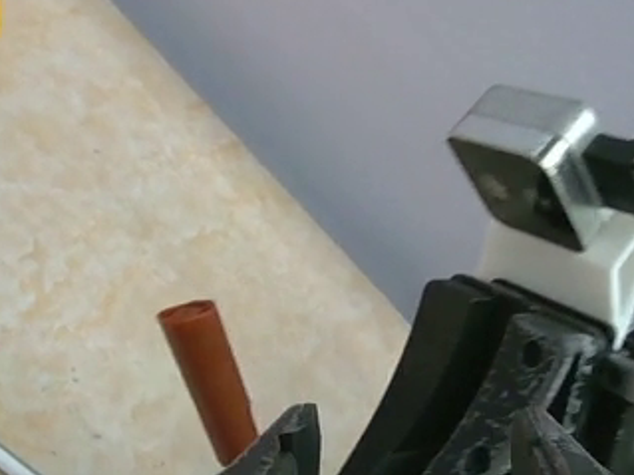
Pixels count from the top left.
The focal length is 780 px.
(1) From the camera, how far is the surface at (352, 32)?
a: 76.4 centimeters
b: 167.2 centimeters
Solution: a
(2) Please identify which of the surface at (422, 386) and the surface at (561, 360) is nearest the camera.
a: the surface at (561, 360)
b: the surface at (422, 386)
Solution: a
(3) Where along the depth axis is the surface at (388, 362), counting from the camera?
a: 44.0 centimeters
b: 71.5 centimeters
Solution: b
